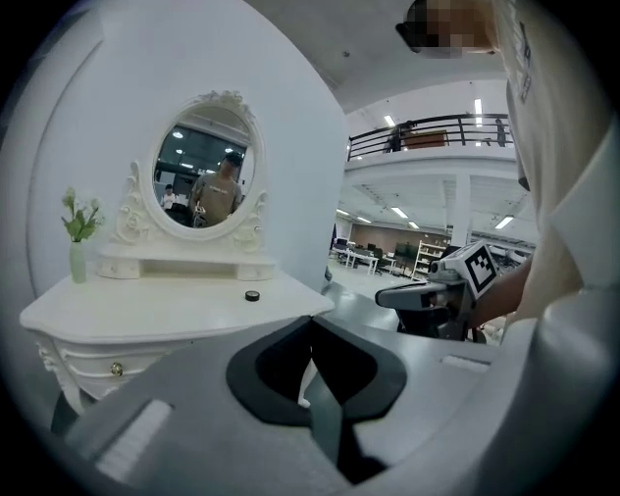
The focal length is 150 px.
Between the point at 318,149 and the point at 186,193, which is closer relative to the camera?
the point at 186,193

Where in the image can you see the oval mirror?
(205, 176)

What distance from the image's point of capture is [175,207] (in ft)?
1.592

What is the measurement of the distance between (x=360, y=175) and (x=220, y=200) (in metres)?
3.252

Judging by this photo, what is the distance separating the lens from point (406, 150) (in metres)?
2.158

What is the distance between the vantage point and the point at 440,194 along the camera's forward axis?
8.619ft

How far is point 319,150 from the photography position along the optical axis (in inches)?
35.21

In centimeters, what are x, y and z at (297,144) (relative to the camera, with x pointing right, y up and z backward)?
(-7.3, 61.8, -77.3)

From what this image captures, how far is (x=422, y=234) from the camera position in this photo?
5000 mm

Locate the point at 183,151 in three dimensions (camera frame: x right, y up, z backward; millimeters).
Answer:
(-542, 413, -449)

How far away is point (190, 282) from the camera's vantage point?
0.459m

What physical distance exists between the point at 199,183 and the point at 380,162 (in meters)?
3.152

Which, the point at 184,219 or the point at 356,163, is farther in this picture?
the point at 356,163

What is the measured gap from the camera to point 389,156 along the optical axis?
7.915ft

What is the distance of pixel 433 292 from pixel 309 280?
3.075 ft

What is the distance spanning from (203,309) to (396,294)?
467mm

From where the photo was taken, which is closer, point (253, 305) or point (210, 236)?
point (253, 305)

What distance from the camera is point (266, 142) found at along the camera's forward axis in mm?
647
